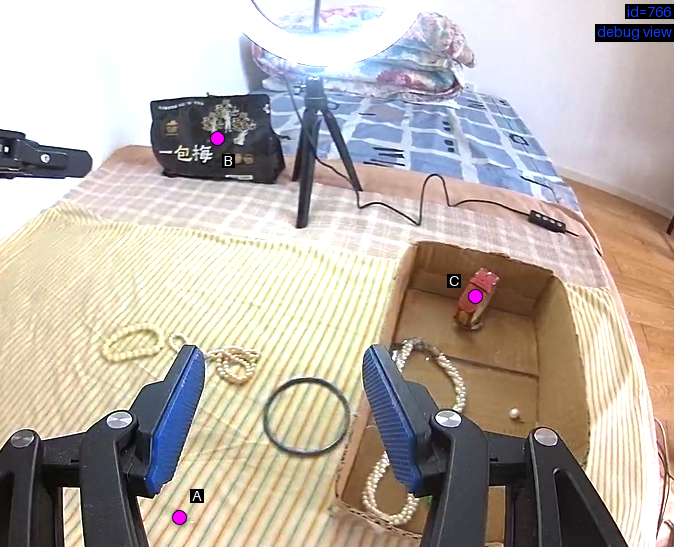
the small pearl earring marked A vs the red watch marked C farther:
red watch
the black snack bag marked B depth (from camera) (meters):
0.515
